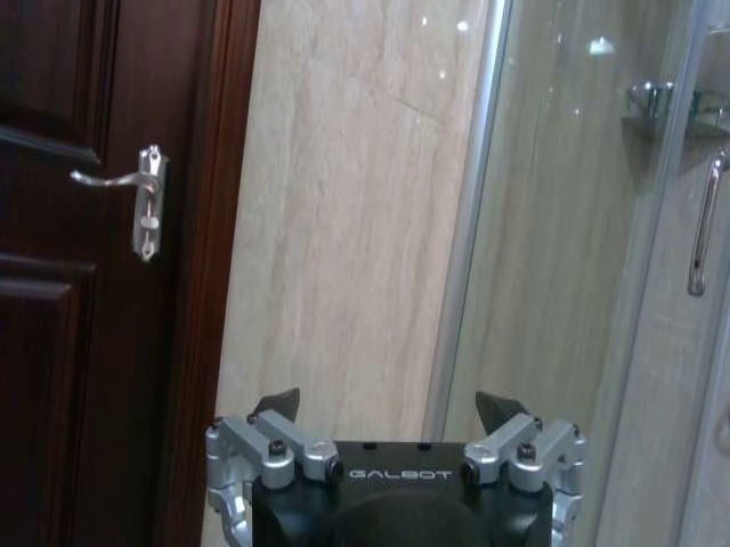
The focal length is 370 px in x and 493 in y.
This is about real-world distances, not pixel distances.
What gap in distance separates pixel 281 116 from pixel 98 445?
0.51 meters

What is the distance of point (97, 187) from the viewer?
22.68 inches

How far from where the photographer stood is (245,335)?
0.63 metres

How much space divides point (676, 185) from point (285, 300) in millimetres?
616

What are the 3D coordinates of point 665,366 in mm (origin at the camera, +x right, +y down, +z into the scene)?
(422, 93, 524)

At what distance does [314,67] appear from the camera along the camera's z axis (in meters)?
0.63

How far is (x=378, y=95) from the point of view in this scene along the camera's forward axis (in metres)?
0.70

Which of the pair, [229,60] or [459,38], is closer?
[229,60]

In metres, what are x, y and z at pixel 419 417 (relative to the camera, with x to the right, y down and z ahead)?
(0.115, 0.238, 0.851)

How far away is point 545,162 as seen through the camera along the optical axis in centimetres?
69.9

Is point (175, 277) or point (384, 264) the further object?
point (384, 264)

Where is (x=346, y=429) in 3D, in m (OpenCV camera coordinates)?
(-0.046, 0.228, 0.755)

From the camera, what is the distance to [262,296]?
0.63m

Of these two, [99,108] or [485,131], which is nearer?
[99,108]

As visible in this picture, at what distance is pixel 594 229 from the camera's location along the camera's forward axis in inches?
24.17

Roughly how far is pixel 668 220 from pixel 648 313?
0.10m

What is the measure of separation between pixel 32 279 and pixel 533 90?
897 mm

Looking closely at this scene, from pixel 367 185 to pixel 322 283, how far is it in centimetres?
16.5

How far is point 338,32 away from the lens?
0.64m

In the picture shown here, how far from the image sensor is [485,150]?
2.661 ft

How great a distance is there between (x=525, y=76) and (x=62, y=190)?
2.738 ft
